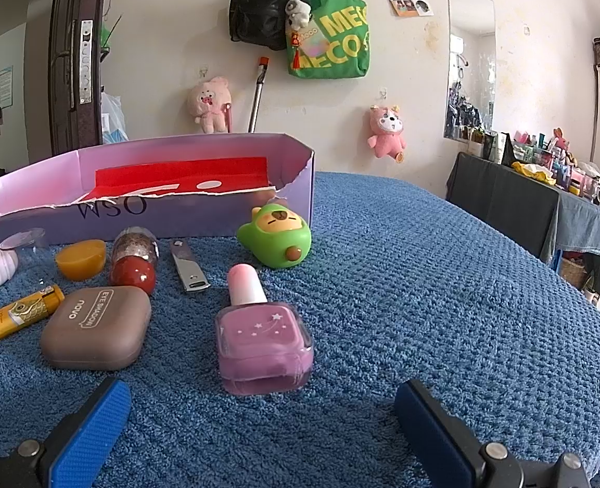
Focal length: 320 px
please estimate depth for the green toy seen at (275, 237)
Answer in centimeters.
19.0cm.
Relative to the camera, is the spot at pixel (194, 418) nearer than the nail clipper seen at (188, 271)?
Yep.
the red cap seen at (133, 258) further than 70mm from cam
Yep.
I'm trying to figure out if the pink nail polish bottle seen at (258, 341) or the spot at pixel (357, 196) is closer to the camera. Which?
The pink nail polish bottle seen at (258, 341).
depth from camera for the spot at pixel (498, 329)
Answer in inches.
6.1in.
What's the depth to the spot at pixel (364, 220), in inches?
12.4in.
